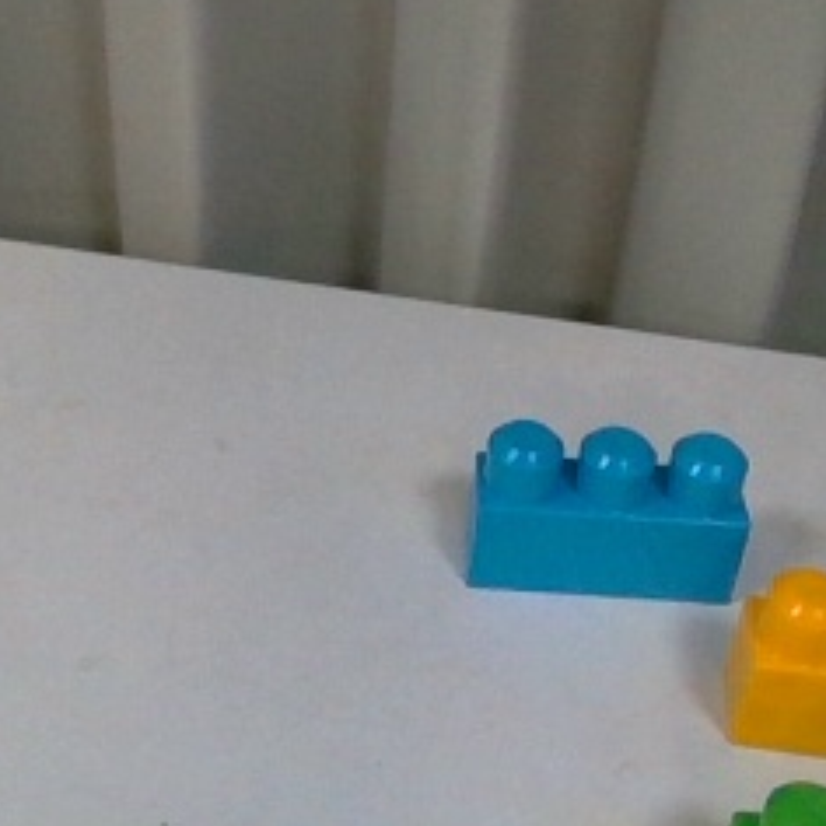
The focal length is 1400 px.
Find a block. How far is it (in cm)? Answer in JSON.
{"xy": [603, 519], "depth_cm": 48.8}
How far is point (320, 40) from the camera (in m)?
0.684
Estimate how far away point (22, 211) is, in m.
0.760
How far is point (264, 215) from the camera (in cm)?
73.1
